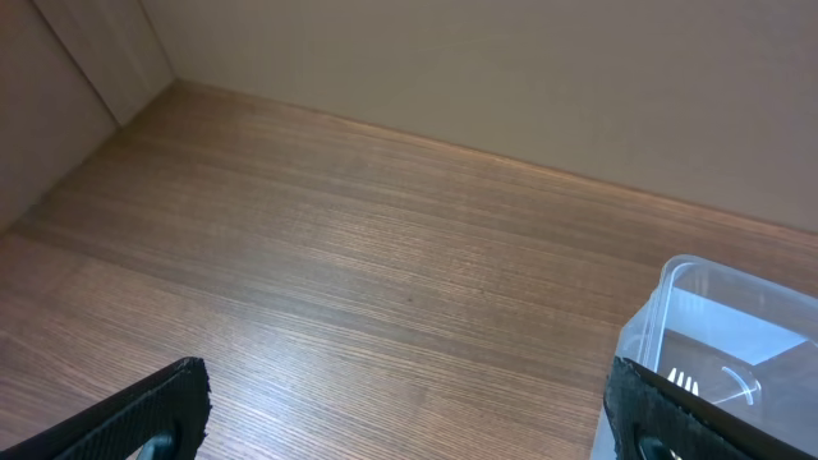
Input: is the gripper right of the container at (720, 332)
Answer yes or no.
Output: No
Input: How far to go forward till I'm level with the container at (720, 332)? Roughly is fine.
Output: 19 centimeters
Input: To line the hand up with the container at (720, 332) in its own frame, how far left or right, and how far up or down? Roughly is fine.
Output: Right 25 centimeters and down 15 centimeters
